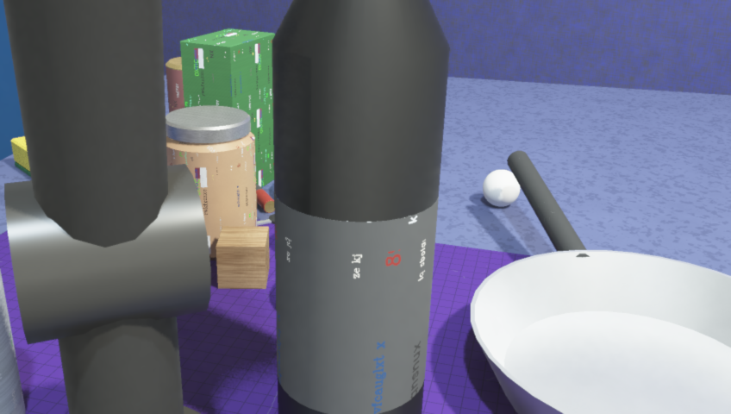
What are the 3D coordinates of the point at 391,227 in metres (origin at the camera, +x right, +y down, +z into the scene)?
(0.013, 0.010, 0.353)

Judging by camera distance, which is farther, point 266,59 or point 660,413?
point 266,59

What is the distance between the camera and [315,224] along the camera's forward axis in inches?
13.93

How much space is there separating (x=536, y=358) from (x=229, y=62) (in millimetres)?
406

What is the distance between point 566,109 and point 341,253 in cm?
91.5

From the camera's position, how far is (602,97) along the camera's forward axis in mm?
1271

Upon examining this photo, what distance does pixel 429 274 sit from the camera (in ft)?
1.28

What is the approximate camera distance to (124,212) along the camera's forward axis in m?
0.29

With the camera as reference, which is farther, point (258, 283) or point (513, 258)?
point (513, 258)

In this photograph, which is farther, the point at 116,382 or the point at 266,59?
the point at 266,59

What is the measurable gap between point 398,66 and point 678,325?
36.3 centimetres

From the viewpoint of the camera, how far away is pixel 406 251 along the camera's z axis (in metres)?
0.36

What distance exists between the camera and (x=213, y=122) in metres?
0.61

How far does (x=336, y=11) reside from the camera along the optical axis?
1.057 ft

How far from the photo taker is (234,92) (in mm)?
724

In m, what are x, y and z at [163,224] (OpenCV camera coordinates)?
(-0.084, 0.007, 0.302)

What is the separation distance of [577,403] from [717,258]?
305 millimetres
